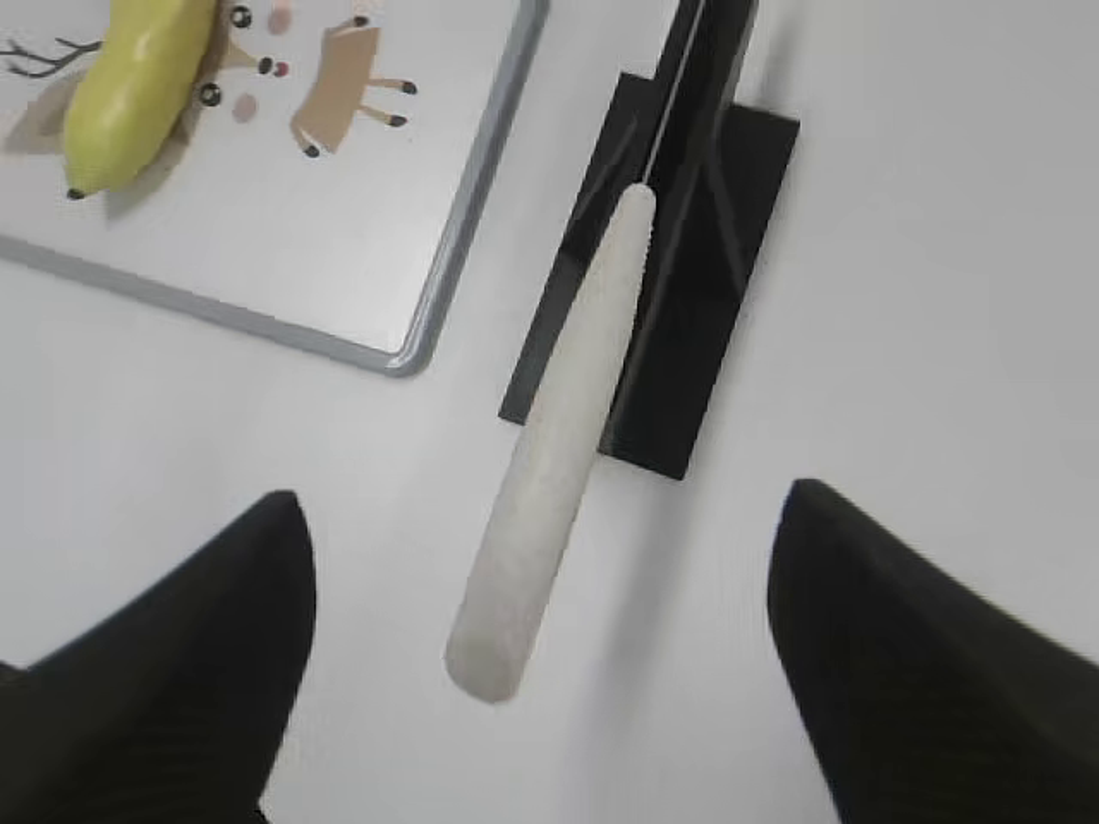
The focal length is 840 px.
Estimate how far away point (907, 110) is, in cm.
35.5
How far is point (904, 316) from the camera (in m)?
0.342
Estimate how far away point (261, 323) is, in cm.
35.5
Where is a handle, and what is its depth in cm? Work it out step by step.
Position in the image: (552, 466)
Edge pixels: (472, 696), (643, 185)
Span in pixels = √((643 - 472)² + (696 - 185)²) = 539 px
Physical span ≈ 13.0 cm
Distance = focal length × physical span / span in pixels = 840 × 13.0 / 539 = 20.3 cm
